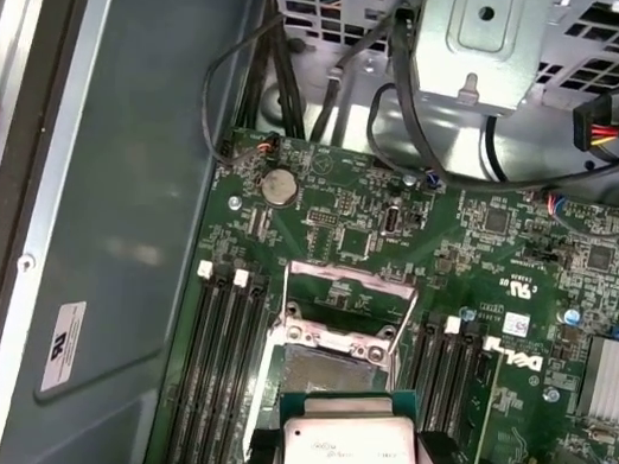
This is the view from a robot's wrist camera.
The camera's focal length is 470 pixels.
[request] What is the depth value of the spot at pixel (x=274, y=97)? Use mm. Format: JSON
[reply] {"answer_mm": 292}
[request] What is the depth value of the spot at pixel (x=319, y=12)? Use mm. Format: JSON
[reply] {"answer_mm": 252}
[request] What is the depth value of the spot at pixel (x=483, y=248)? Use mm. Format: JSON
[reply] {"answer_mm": 261}
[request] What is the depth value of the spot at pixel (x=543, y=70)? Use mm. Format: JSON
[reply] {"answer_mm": 256}
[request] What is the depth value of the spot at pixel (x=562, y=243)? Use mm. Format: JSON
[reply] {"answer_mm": 257}
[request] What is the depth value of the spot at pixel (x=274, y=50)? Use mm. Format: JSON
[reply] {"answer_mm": 283}
